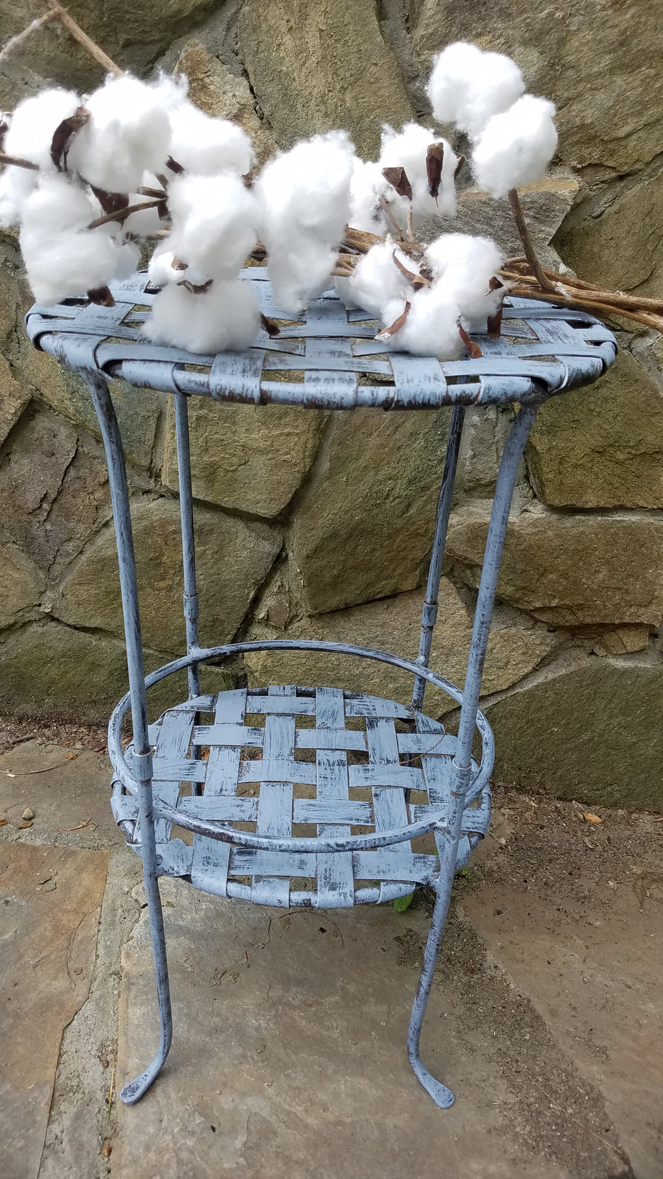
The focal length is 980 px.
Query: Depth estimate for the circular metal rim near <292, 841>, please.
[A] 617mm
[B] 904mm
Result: A
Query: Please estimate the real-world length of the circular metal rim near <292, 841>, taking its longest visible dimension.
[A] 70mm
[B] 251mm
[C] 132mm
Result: B
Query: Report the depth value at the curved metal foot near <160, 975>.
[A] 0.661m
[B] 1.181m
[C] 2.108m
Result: A
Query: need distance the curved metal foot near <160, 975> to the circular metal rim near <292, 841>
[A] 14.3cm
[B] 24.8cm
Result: A
